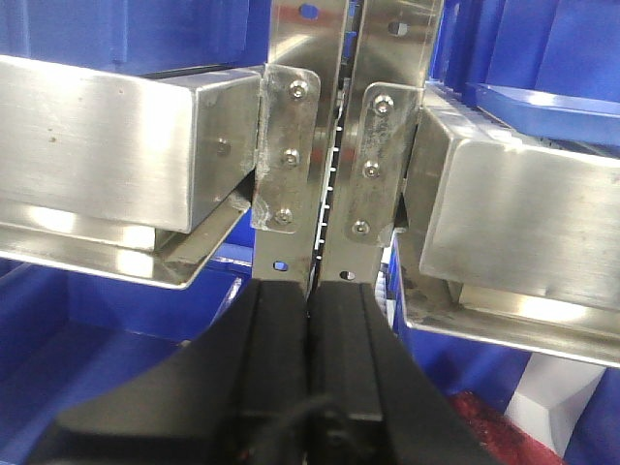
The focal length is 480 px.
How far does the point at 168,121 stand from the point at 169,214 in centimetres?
4.2

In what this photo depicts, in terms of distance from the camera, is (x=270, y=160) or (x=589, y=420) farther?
(x=589, y=420)

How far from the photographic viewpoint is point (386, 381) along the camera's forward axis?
7.6 cm

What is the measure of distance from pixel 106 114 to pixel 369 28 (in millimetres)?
180

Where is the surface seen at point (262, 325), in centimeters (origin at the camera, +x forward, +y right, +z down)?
(9.2, -0.7, 2.2)

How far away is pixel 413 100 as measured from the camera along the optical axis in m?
0.293

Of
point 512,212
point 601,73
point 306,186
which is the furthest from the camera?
point 601,73

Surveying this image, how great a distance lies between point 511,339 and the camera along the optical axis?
24.6 cm

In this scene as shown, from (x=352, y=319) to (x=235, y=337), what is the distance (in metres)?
0.023

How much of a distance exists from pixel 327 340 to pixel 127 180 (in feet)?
0.508

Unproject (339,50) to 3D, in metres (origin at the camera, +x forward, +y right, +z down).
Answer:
(0.329, 0.028, -0.110)

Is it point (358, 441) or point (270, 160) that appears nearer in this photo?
point (358, 441)

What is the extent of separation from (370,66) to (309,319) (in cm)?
22.4

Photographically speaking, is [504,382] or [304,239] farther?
[504,382]

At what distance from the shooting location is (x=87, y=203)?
219 mm

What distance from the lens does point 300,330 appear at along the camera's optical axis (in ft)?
0.300

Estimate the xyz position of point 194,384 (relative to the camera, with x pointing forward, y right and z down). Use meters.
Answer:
(0.069, -0.015, 0.025)

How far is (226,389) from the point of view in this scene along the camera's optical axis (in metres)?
0.068

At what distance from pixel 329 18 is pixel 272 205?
0.433 ft

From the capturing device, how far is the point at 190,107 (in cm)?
20.1

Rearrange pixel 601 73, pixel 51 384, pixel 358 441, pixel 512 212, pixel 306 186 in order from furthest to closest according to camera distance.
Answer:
pixel 51 384 > pixel 601 73 > pixel 306 186 > pixel 512 212 > pixel 358 441

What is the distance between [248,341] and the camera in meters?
0.085

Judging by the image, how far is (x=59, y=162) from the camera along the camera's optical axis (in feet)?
0.693
